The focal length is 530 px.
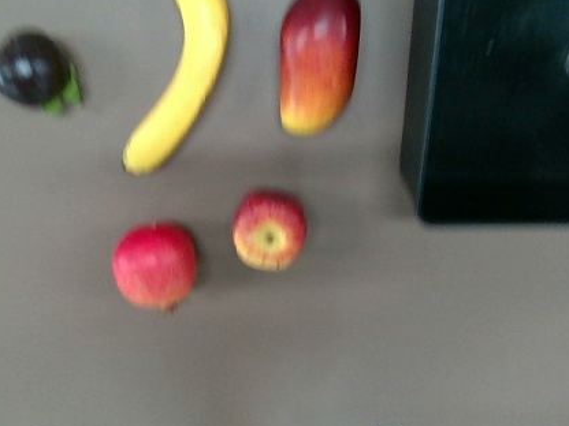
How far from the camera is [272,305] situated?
0.547 meters

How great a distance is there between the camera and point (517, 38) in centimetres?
47.0

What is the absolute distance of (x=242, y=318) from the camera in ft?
1.812

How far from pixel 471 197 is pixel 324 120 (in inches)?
5.86

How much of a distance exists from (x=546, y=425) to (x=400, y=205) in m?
0.328

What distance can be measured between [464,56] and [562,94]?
0.097 m

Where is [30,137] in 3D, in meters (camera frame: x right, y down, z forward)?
(-0.236, -0.070, 0.482)

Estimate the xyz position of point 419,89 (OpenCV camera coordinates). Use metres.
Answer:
(0.106, -0.097, 0.431)

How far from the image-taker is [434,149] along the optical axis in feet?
1.638

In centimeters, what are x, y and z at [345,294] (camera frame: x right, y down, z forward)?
(6.2, 8.4, 54.6)

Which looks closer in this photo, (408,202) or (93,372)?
(408,202)

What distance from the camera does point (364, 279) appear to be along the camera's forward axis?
54.1 centimetres

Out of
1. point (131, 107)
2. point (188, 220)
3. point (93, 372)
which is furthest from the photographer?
point (93, 372)

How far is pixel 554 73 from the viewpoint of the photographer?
480 millimetres

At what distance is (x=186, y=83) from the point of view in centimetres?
43.6

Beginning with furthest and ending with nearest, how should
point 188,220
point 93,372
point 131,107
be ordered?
point 93,372 → point 188,220 → point 131,107

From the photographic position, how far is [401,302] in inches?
21.70

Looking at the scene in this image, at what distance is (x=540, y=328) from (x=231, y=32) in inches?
17.05

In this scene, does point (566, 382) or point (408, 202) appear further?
point (566, 382)

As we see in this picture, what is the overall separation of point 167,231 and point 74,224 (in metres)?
0.107

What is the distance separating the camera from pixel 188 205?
50.9 centimetres

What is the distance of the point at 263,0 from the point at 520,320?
40.8 cm

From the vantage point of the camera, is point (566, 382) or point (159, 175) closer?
point (159, 175)
